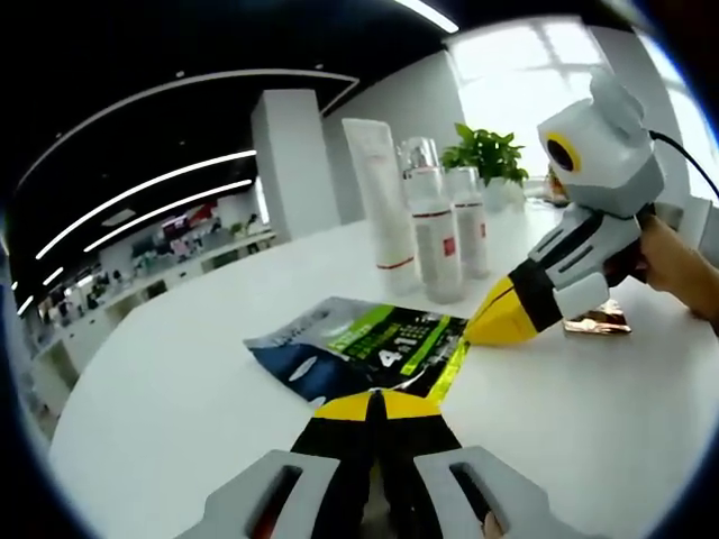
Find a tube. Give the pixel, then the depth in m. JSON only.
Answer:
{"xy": [380, 202], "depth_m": 0.220}

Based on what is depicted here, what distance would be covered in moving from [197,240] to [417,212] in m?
5.063

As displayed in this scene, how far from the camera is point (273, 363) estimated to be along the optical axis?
6.54 inches

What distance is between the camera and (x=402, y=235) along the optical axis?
0.234 metres

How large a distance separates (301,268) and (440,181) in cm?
33.4

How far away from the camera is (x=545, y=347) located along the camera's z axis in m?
0.124

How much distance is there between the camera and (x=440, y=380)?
12.8 centimetres

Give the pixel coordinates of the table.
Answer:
[169,382]

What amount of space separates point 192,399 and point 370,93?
3545 mm

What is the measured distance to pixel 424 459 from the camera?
0.166 ft

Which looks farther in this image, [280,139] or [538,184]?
[280,139]

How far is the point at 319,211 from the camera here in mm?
2748

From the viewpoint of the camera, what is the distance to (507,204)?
0.747m

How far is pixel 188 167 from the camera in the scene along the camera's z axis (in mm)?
3096

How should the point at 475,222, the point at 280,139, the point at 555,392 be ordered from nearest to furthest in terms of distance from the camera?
1. the point at 555,392
2. the point at 475,222
3. the point at 280,139

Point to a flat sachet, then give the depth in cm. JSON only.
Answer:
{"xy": [366, 354], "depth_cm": 16.2}

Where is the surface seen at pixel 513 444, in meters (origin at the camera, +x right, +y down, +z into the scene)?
(0.064, 0.072, 0.074)

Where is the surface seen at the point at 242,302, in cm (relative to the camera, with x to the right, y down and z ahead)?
(-20.1, 2.9, 33.2)

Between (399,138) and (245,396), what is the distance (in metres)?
3.032

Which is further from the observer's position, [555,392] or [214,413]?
[214,413]
